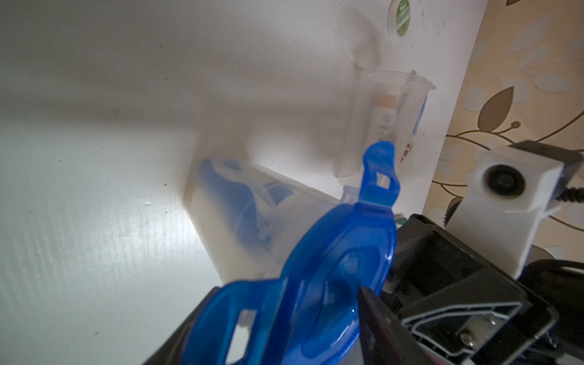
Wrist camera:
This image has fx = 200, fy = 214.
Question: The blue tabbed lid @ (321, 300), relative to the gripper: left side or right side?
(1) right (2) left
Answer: (1) right

